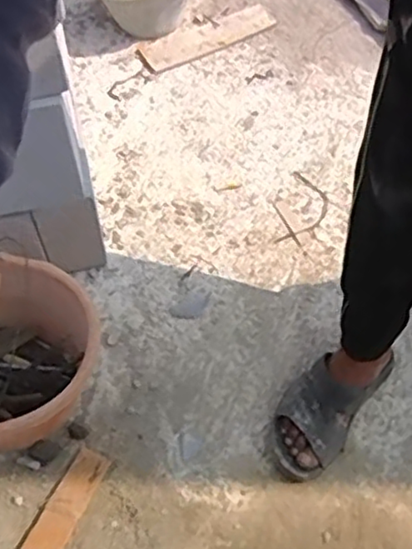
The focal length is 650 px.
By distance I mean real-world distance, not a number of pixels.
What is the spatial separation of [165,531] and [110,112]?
0.855m

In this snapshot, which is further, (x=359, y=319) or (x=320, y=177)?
(x=320, y=177)

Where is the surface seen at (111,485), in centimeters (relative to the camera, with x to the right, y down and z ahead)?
(-14.0, 31.1, 97.4)

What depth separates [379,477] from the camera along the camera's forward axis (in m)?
0.982

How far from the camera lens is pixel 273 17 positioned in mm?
1562

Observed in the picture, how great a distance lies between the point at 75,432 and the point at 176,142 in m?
0.633

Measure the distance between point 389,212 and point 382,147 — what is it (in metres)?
0.081

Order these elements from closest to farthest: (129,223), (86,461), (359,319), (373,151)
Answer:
(373,151), (359,319), (86,461), (129,223)

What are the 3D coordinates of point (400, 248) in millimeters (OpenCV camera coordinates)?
(234, -31, 786)

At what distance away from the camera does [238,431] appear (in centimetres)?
101.3

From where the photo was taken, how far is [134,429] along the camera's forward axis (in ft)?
3.350

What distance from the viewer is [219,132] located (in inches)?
53.80

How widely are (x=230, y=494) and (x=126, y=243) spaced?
1.595 ft

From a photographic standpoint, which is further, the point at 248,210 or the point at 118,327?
the point at 248,210

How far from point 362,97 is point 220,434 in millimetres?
810

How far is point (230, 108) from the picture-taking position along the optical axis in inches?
55.76

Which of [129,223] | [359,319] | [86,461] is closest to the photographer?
[359,319]

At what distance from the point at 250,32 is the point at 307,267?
0.681 meters

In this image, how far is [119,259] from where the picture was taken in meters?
1.190

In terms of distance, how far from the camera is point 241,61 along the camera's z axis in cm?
149.2

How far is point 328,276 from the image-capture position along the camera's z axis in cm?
116.9

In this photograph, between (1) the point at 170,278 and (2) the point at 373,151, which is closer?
(2) the point at 373,151

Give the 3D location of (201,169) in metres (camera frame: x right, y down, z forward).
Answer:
(-0.010, -0.211, 1.308)
